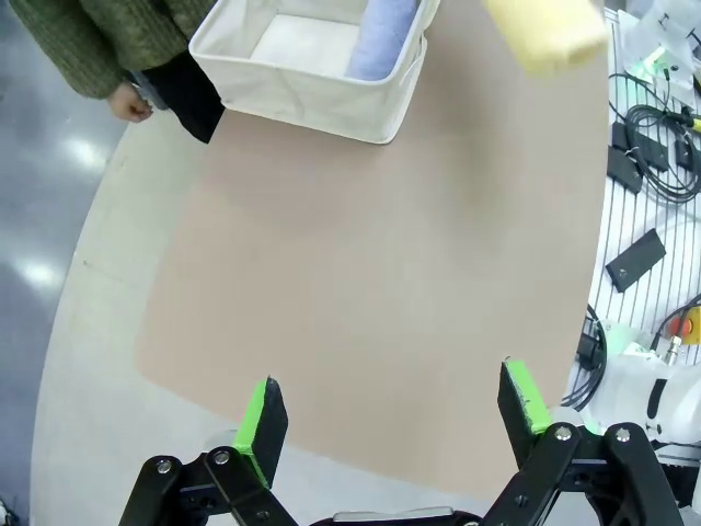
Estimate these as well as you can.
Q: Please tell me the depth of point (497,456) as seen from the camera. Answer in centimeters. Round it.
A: 46 centimeters.
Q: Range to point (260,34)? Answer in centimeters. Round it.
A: Close to 57 centimeters.
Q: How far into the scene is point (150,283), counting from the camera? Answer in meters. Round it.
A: Depth: 1.45 meters.
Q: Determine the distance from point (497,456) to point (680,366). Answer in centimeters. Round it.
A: They're about 29 centimeters apart.
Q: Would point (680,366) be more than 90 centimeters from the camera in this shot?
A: No
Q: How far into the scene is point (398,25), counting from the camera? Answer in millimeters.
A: Point (398,25) sits about 438 millimeters away.
